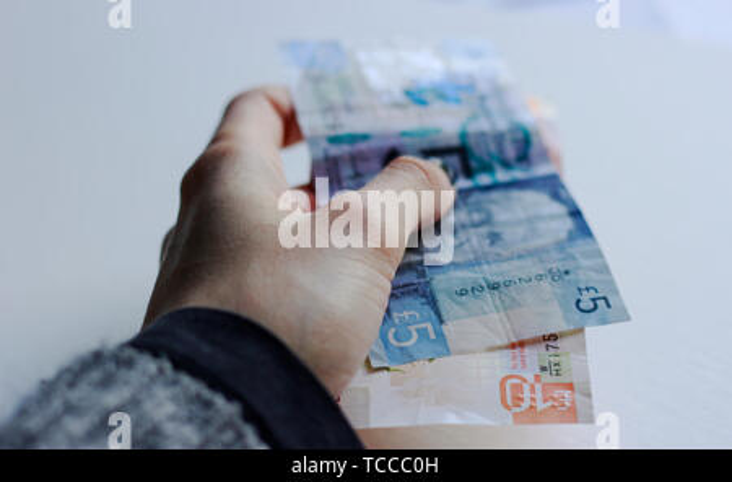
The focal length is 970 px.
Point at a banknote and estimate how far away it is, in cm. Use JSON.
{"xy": [492, 184], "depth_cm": 33.3}
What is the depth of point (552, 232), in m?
0.308
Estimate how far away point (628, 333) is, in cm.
30.0
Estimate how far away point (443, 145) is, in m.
0.344
